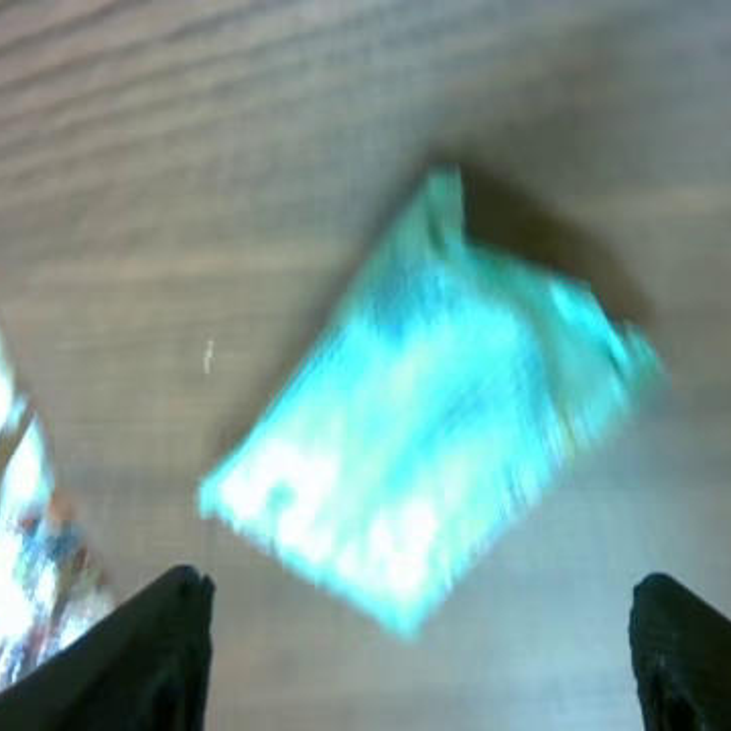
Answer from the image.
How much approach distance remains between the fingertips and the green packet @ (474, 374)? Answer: 2.6 inches
